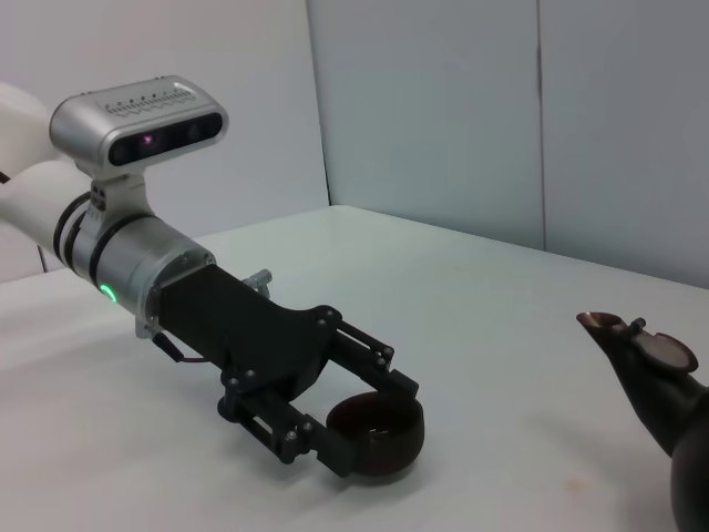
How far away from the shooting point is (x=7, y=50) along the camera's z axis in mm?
718

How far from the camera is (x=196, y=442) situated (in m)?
0.403

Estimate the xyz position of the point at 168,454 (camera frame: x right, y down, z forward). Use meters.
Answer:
(-0.112, 0.109, 0.394)

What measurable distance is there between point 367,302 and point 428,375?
0.511ft

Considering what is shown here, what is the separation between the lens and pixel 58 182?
415 millimetres

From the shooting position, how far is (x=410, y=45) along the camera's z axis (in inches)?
30.69

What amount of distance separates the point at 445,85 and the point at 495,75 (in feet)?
0.244

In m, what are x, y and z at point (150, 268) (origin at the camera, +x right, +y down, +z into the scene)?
(-0.116, 0.001, 0.370)

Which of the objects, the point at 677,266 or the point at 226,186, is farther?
the point at 226,186

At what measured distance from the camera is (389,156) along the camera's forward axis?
0.868 meters

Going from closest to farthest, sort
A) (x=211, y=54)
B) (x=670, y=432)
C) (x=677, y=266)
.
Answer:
(x=670, y=432) < (x=677, y=266) < (x=211, y=54)

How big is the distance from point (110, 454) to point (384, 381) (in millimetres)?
171

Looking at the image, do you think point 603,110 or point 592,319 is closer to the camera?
point 592,319

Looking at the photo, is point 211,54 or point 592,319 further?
point 211,54

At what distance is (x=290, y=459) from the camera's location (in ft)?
1.079

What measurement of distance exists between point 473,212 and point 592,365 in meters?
0.355

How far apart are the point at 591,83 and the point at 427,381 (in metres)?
0.334

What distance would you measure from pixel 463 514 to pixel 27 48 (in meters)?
0.677

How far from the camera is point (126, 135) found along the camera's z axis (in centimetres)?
33.0

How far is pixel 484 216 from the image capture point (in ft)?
2.510

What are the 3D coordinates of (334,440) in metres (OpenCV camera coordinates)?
(-0.014, 0.085, 0.331)

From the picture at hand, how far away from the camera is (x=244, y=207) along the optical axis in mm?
919

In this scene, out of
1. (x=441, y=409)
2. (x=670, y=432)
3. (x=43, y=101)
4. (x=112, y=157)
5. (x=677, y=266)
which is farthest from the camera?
(x=43, y=101)
